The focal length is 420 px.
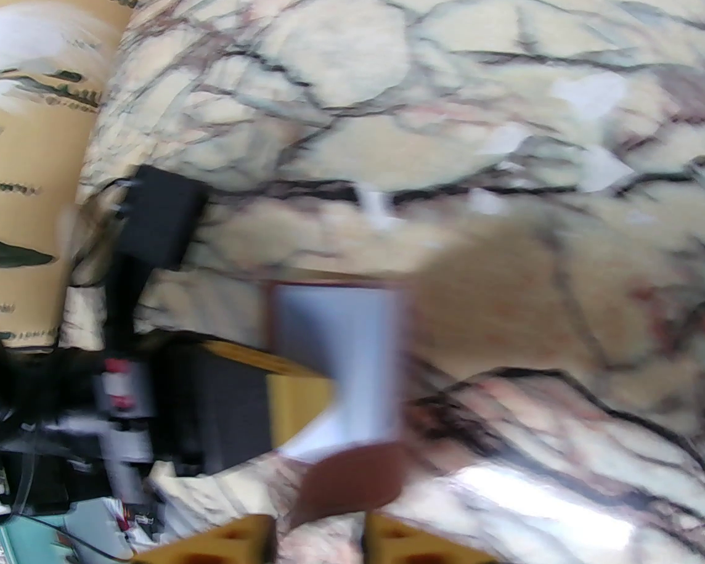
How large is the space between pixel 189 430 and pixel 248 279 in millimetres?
113

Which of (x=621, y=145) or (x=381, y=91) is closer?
(x=621, y=145)

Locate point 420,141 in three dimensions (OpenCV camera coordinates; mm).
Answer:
(34, -68, 190)

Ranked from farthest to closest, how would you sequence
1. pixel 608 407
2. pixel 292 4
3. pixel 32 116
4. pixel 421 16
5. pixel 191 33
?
pixel 32 116 > pixel 191 33 > pixel 292 4 > pixel 421 16 > pixel 608 407

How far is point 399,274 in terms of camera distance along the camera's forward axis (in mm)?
194

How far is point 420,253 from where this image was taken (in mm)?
188

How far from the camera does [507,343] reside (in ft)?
0.532

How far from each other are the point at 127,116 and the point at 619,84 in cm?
47.1

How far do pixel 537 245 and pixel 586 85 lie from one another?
7.8cm

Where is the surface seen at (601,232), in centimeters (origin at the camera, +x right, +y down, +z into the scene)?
(10.0, -2.0, 14.1)

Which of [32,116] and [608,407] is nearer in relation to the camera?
[608,407]

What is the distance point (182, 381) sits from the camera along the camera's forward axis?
0.161 meters

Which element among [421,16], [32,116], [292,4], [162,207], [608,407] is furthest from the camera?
[32,116]

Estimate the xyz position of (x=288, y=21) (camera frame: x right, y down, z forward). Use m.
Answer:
(-0.042, -0.188, 0.251)

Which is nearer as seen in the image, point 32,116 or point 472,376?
point 472,376

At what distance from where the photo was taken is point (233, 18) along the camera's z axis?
29.1 centimetres

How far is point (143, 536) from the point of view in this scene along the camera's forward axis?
1.075 ft

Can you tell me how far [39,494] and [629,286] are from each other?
0.448 meters

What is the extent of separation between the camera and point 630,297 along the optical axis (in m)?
0.133

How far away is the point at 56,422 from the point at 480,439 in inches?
7.53

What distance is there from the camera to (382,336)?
0.635 ft

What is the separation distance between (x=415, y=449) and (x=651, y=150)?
17.2 cm

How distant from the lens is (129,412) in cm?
13.5
